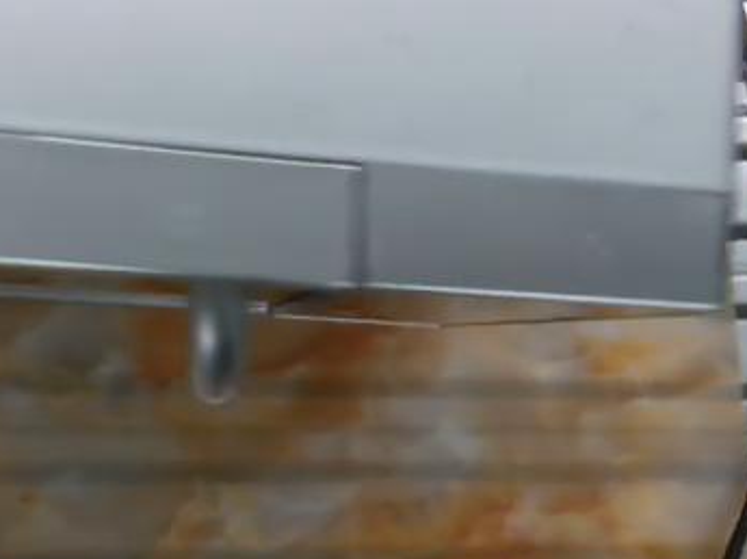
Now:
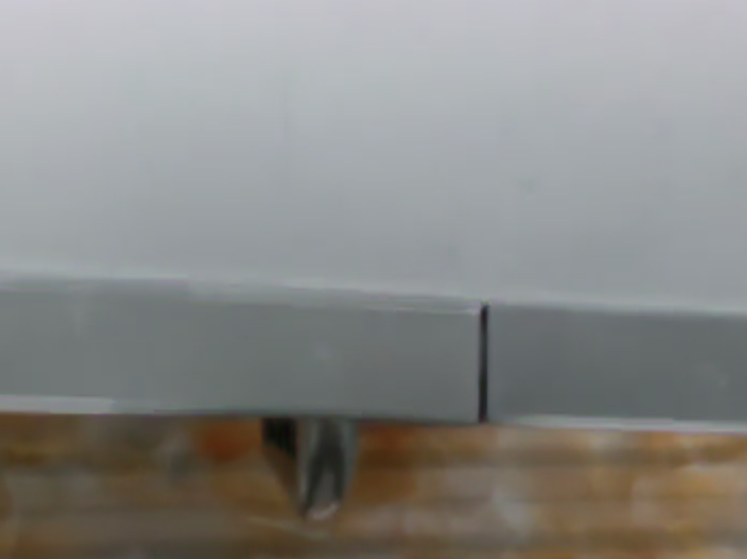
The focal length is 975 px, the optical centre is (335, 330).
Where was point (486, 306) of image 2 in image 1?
[363, 166]
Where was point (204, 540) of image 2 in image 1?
[141, 463]
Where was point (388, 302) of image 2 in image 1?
[257, 157]
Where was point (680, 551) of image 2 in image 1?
[627, 485]
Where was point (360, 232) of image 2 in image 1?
[228, 82]
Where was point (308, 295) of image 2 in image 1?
[171, 147]
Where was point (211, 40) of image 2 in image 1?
out of view
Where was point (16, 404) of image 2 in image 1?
out of view
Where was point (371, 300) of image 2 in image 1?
[238, 154]
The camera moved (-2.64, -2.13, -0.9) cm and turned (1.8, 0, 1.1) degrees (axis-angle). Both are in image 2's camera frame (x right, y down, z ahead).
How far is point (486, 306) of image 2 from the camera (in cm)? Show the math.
In image 1: (363, 166)
Lens distortion: small
With the camera's turn undone = (363, 166) rotated by (-1.8, 0, -1.1) degrees = (360, 197)
Disparity in x = 360 − 486 = -126 px
Pixels from centre = 360 − 335 = 25 px
Depth = (focal length × move right − pixels from centre × move ahead) ÷ disparity = (975 × (-2.64) − 25 × (-0.9)) ÷ (-126) = (-2574 − (-22.5)) ÷ (-126) = -2551.5 ÷ (-126) = 20.2 cm
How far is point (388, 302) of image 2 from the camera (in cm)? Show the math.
In image 1: (257, 157)
Lens distortion: small
With the camera's turn undone = (257, 157) rotated by (-1.8, 0, -1.1) degrees = (254, 190)
Disparity in x = 254 − 388 = -134 px
Pixels from centre = 254 − 335 = -81 px
Depth = (focal length × move right − pixels from centre × move ahead) ÷ disparity = (975 × (-2.64) − (-81) × (-0.9)) ÷ (-134) = (-2574 − 72.9) ÷ (-134) = -2646.9 ÷ (-134) = 19.8 cm
